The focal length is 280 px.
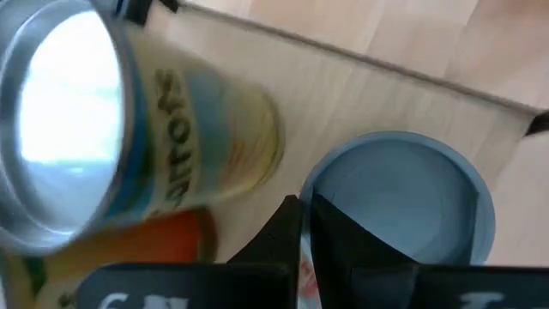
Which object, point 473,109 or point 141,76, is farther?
point 473,109

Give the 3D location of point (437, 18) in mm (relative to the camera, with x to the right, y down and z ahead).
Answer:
(97, -84, 166)

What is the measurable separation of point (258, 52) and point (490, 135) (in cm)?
12.5

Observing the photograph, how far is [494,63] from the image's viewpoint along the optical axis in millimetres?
155

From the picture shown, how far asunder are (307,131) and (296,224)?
0.083m

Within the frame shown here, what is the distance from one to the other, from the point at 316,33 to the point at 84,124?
0.164 metres

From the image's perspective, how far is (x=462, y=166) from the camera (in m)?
0.107

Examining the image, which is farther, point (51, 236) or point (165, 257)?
point (165, 257)

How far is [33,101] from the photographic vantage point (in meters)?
0.078

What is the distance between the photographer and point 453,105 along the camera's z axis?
5.14 inches

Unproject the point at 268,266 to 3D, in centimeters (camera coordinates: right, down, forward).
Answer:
(-0.1, 1.4, 3.5)

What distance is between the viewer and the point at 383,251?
6.3 centimetres

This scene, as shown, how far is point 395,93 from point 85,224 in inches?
5.47

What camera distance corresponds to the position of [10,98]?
80mm

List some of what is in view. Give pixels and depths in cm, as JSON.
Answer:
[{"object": "tall yellow can", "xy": [197, 141], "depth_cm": 8.8}]

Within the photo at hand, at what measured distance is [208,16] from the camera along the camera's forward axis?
17.8cm

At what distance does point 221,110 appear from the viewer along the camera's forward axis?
3.98 inches
